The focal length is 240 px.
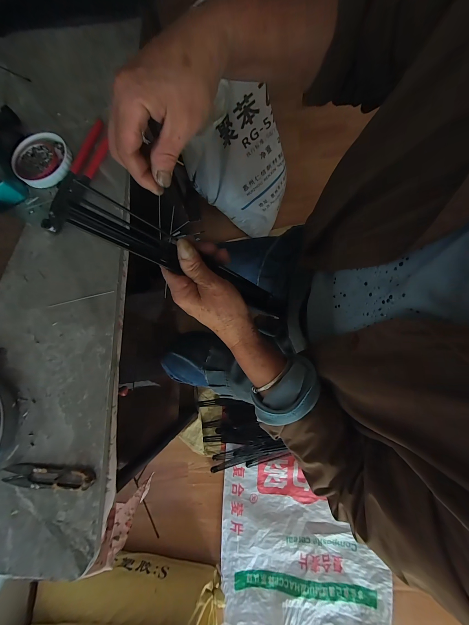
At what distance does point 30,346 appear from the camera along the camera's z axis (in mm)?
333

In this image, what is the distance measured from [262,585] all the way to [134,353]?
1.02 metres

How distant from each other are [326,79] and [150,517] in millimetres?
1370

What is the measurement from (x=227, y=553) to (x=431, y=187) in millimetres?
1300

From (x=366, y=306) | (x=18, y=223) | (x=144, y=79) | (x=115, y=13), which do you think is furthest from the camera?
(x=115, y=13)

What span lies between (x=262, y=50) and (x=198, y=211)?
98.3 centimetres

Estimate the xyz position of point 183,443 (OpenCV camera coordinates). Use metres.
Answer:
(-0.218, 0.556, 1.019)

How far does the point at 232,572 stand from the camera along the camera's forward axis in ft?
3.02

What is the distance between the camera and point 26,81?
0.43 m

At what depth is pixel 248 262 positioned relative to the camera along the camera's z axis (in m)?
0.49

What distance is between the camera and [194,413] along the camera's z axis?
98.3 cm

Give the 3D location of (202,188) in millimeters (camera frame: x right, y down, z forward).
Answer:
(-140, -548, 1059)

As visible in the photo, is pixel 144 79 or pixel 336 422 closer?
pixel 144 79

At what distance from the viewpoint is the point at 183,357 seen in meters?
0.53

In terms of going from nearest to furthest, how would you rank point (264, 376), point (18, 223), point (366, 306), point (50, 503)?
point (366, 306), point (264, 376), point (50, 503), point (18, 223)

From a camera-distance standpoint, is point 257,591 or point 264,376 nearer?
point 264,376

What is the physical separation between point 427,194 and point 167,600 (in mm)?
1277

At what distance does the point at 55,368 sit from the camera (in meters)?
0.32

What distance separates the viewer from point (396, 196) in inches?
7.15

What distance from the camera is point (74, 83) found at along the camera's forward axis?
1.389ft

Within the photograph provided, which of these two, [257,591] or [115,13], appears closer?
[115,13]

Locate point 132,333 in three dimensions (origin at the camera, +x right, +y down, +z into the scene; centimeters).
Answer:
(-30.3, 6.4, 71.4)

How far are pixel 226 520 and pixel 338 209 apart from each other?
46.65 inches
